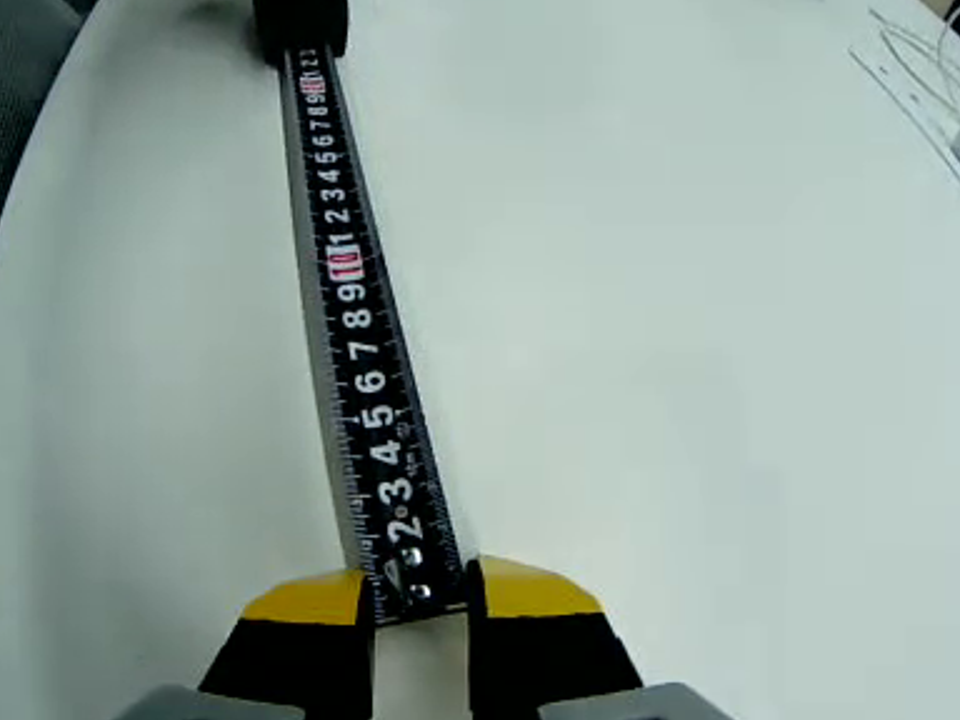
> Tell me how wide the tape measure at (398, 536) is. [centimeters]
roughly 2.7 cm
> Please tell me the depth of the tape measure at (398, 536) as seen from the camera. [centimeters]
roughly 12.1 cm
